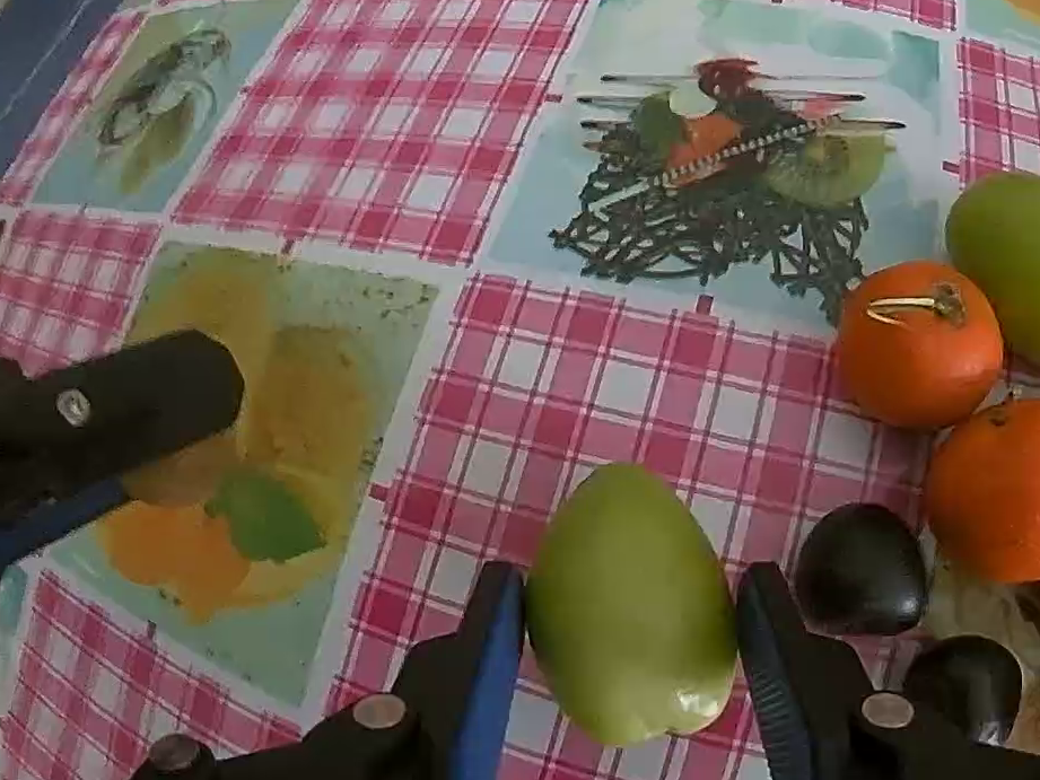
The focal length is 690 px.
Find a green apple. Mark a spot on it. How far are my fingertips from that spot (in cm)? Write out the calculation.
Where the fingertips would meet: pixel (629, 596), depth ≈ 12.9 cm
Green apple: pixel (629, 604), depth ≈ 11.2 cm
Forward = object depth − fingertip depth = 11.2 − 12.9 = -1.7 cm
Right of the fingertips ≈ 0.0 cm
Down from the fingertips ≈ -0.4 cm
Distance = √(forward² + right² + down²) = √((-1.7)² + 0.0² + (-0.4)²) = 1.7 cm
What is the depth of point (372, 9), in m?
0.222
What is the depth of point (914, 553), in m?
0.127
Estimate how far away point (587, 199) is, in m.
0.182
